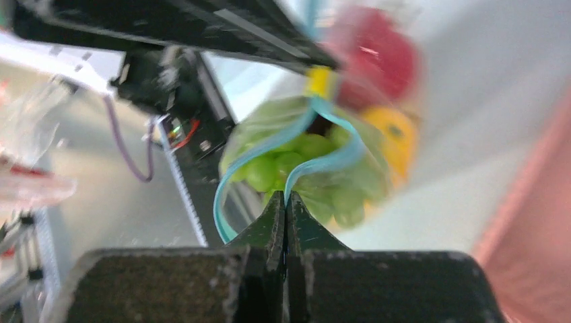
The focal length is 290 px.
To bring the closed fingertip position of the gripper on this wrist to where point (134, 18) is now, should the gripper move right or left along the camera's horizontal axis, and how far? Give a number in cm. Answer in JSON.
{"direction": "left", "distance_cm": 5.4}

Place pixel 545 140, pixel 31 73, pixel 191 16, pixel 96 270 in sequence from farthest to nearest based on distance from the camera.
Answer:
pixel 31 73 → pixel 545 140 → pixel 191 16 → pixel 96 270

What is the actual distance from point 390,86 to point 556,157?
264 millimetres

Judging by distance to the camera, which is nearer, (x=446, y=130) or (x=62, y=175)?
(x=446, y=130)

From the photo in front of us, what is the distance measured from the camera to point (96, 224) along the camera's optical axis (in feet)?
1.808

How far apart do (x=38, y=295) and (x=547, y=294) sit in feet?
2.727

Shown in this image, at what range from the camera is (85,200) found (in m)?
0.574

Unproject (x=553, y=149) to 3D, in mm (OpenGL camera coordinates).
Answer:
(288, 15, -311)

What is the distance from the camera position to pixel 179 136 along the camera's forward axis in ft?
1.666

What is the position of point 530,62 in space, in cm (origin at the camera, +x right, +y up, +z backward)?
(28.4, 11.7, -33.4)

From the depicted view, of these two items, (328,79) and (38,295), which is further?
(38,295)

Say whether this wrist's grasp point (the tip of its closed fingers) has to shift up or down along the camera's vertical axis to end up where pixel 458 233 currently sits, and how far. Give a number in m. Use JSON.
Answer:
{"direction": "down", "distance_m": 0.065}

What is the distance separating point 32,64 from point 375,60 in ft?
1.279

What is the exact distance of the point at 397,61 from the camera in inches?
7.06

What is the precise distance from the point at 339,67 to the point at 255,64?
35.7cm

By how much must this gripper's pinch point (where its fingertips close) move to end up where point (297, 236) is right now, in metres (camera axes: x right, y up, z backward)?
(0.003, -0.005, 0.063)

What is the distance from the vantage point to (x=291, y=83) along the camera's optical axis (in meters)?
0.446

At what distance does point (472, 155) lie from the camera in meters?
0.340

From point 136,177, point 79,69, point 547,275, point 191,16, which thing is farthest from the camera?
point 136,177

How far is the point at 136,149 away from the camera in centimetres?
54.5

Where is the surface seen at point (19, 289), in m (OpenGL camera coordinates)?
(-0.553, -0.262, -0.593)

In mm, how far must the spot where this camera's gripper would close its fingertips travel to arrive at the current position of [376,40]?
106

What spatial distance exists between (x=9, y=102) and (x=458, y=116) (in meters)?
0.919

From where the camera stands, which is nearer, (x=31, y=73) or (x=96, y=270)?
(x=96, y=270)

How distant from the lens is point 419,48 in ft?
1.257

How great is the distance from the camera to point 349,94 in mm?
160

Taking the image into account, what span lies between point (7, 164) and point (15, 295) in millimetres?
289
